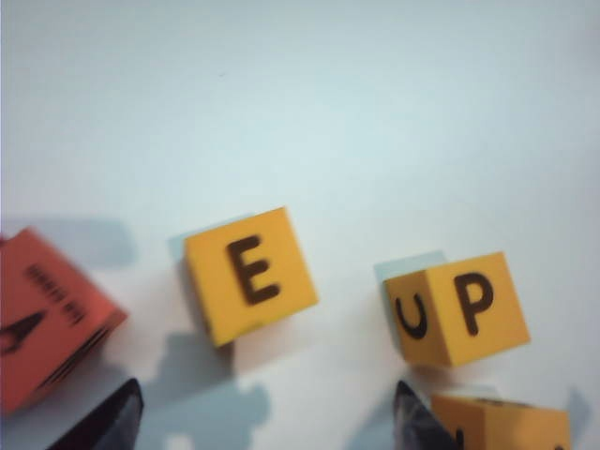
Comparing point <579, 105> with point <403, 106>, the object at greater depth is point <579, 105>.
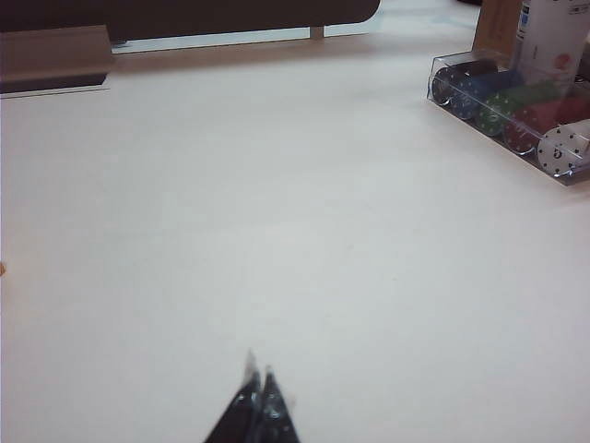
Comparing point <383, 375> with point <390, 303>, the object at greater depth is point <390, 303>.
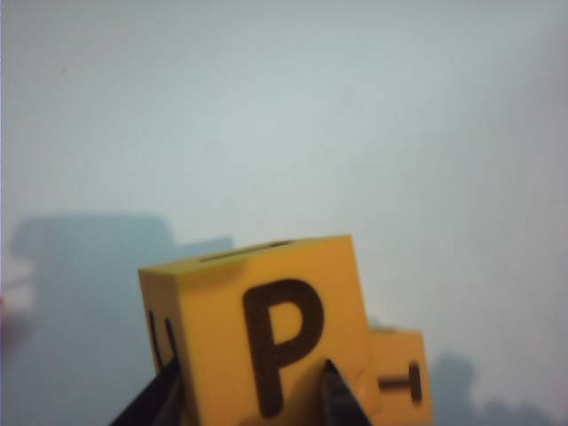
Comparing point <304, 224> with point <221, 404>, the object at greater depth is point <304, 224>.
